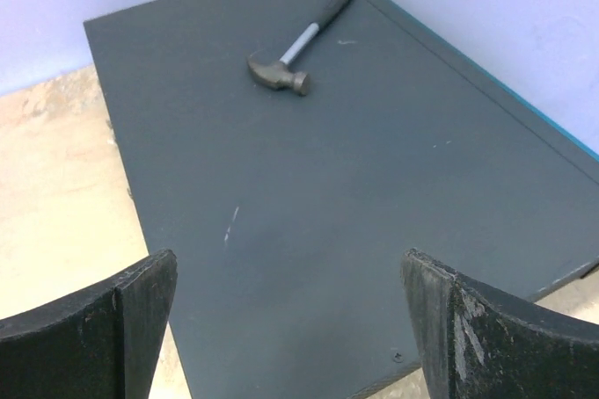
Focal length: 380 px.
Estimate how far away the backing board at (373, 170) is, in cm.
26.0
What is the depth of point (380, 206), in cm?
24.0
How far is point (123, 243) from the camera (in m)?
0.292
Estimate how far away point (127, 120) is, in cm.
30.4
